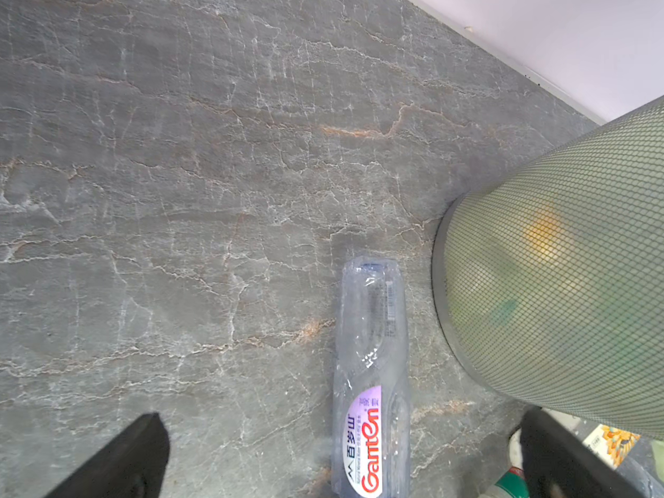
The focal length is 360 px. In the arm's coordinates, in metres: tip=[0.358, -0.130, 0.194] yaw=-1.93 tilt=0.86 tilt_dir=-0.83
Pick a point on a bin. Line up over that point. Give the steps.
Bin: at (618, 277)
Spot straight below the gripper: (209, 378)
Error right in the picture ≈ 0.200 m
Error up in the picture ≈ 0.056 m
Picture right, in the arm's axes = (cos(yaw), sin(yaw)) = (cos(-1.93), sin(-1.93)) = (-0.352, -0.936)
Picture up, in the arm's axes = (-sin(yaw), cos(yaw)) = (0.936, -0.352)
Move = error right × picture right + error up × picture up = 0.200 × (-0.352, -0.936) + 0.056 × (0.936, -0.352) = (-0.018, -0.207) m
Goal = tip + move = (0.358, -0.130) + (-0.018, -0.207) = (0.340, -0.337) m
Distance to move = √((-0.018)² + (-0.207)²) = 0.208 m
Lined up before the move (within 0.02 m)? 0.208 ≥ 0.02, so no
